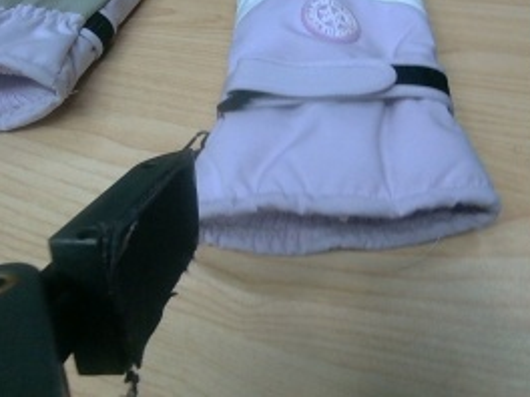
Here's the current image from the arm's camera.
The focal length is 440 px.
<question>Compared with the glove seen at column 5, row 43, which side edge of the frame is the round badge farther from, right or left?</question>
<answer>left</answer>
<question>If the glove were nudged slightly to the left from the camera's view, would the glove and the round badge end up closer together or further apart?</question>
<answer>further apart</answer>
